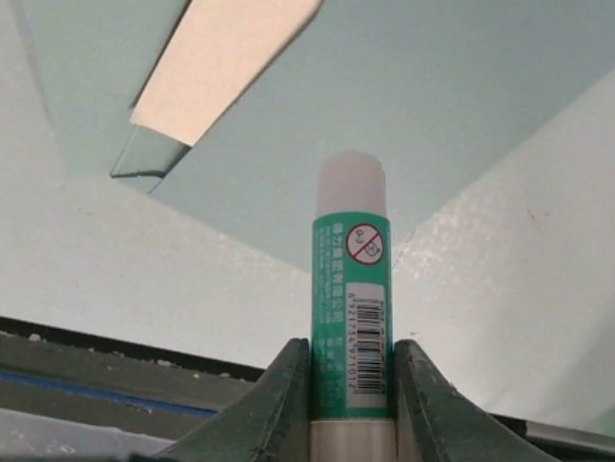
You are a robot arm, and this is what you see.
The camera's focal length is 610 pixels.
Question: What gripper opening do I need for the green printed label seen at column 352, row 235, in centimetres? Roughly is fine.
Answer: 2 cm

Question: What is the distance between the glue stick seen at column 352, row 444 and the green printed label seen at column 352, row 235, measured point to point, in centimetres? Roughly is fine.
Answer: 5 cm

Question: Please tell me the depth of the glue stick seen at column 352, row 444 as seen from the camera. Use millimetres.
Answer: 128 mm

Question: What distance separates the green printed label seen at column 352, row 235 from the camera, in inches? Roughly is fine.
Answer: 6 in

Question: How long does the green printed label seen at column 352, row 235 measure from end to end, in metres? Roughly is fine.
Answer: 0.05 m

